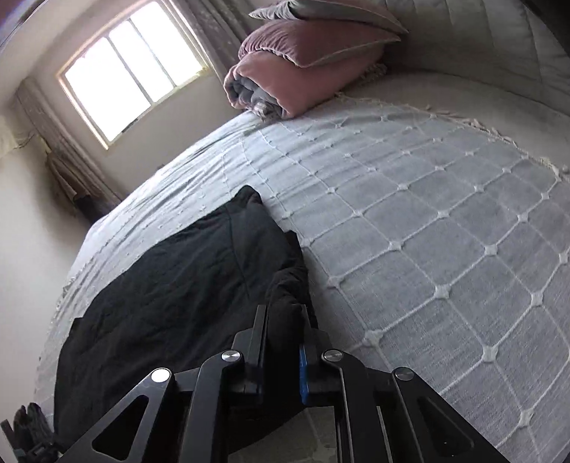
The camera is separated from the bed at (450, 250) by 18 centimetres.
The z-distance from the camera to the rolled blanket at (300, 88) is 65 centimetres.
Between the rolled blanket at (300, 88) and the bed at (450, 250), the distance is 68 centimetres.
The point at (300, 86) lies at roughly 65 centimetres from the camera.
